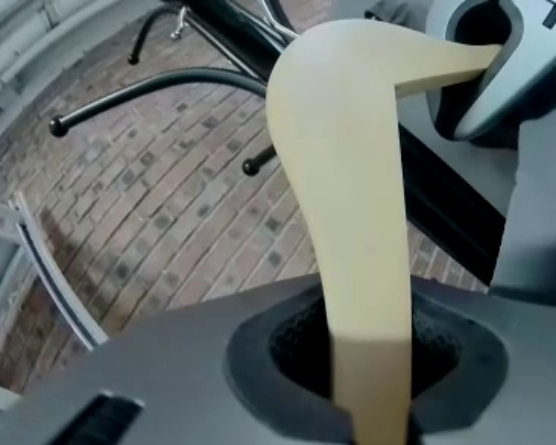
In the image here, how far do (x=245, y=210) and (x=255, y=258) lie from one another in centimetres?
12.9

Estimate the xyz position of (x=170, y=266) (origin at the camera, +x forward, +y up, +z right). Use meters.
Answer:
(0.614, -0.117, -0.272)

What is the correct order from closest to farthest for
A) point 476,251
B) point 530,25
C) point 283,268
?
point 530,25 < point 476,251 < point 283,268

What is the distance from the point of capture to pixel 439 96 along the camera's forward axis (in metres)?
0.10

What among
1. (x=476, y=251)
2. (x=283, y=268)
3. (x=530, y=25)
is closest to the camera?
(x=530, y=25)

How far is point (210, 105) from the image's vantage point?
71.0 centimetres

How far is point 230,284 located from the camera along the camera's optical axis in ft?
1.99

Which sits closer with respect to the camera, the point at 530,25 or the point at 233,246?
the point at 530,25

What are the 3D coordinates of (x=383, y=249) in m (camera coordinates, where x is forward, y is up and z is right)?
(0.065, -0.009, 0.031)

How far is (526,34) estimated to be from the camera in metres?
0.04

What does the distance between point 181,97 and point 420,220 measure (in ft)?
2.72

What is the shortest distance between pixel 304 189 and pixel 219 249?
57.8 centimetres

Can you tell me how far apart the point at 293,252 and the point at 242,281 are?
14.6cm

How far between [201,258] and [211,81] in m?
0.51

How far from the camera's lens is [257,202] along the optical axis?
25.37 inches

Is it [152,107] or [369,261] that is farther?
[152,107]

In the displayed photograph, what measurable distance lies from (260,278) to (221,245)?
129 mm

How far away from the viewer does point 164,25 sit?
2.666ft

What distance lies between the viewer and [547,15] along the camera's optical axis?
2.7 cm

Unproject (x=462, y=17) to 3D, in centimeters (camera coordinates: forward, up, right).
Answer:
(6.7, 11.6, 10.0)

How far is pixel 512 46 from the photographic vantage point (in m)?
0.05

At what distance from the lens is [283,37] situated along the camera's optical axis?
0.14m

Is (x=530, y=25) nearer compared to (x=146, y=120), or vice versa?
(x=530, y=25)
